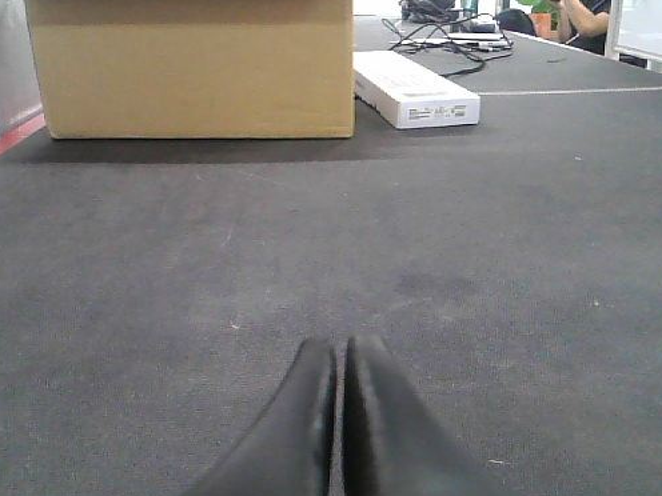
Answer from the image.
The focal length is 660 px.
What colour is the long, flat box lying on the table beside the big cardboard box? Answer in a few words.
Mostly white
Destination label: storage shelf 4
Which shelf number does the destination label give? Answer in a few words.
Shelf 4
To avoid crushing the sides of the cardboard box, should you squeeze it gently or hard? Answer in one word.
Gently
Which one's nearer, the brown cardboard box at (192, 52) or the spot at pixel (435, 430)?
The spot at pixel (435, 430).
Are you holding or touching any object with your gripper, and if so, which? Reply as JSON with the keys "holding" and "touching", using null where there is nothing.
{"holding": null, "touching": null}
